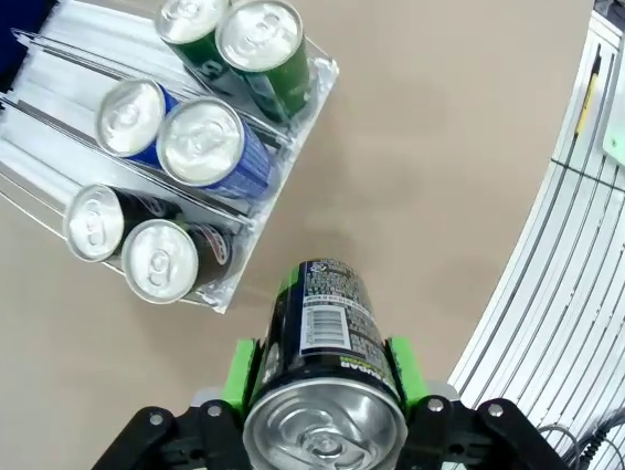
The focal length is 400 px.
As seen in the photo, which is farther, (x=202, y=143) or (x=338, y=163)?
(x=338, y=163)

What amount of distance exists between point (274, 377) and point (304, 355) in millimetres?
11

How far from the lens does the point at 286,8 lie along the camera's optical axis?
21.4 centimetres

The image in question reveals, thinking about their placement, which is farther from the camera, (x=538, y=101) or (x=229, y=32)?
(x=538, y=101)

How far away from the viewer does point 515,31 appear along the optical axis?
0.340 metres

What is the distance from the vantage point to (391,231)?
1.149 ft

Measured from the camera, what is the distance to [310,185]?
0.355 metres

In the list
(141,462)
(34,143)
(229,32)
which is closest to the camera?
(141,462)

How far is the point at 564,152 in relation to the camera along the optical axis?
18.11 inches

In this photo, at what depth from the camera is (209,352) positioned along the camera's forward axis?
36.1 centimetres

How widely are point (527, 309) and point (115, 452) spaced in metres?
0.515

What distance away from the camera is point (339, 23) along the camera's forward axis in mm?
352

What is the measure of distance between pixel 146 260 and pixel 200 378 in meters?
0.177

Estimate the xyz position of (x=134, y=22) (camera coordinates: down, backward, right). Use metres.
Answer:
(-0.229, -0.360, -0.196)

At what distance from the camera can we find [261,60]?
0.704 feet

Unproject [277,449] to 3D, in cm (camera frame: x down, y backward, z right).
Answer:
(6.5, -10.9, -1.1)

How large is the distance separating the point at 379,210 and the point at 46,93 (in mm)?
394

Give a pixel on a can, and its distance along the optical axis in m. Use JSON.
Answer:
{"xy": [324, 331], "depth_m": 0.127}
